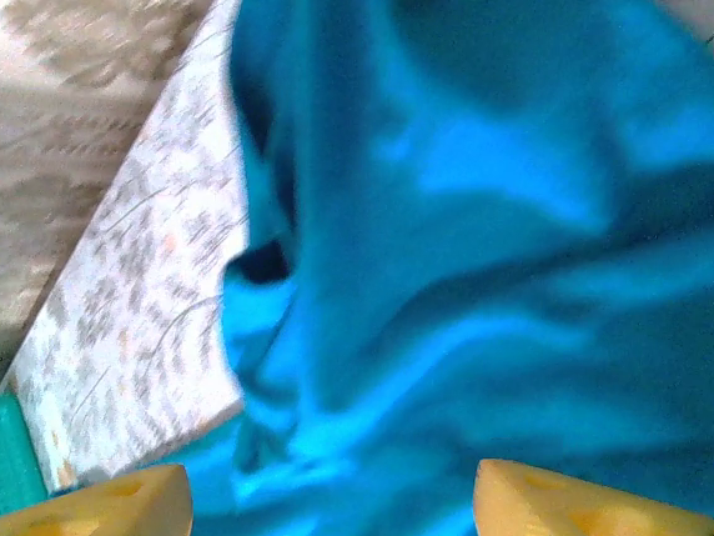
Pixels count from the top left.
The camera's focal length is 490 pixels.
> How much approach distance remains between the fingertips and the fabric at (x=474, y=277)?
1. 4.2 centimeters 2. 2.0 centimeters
1. 4.2 centimeters
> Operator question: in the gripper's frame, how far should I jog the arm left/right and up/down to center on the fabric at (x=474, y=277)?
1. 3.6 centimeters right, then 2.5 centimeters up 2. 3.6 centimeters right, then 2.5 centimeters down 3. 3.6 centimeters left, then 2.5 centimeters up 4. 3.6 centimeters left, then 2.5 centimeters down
1. 3.6 centimeters right, then 2.5 centimeters up
